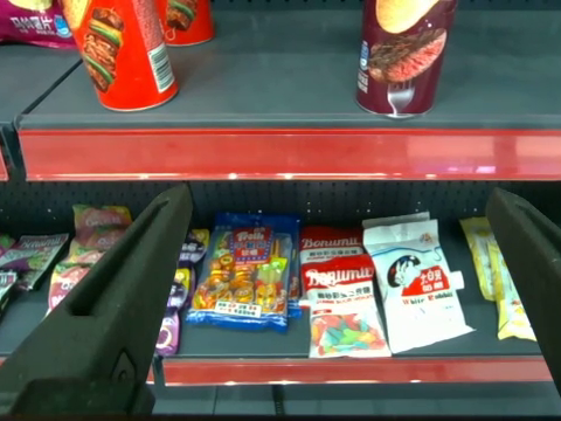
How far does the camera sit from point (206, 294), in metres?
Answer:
0.642m
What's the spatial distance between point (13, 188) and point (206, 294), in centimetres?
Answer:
45.9cm
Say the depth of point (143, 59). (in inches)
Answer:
12.4in
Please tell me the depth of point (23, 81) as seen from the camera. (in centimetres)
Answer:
38.9cm
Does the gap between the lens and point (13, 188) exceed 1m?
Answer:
No
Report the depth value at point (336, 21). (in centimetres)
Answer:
48.6cm
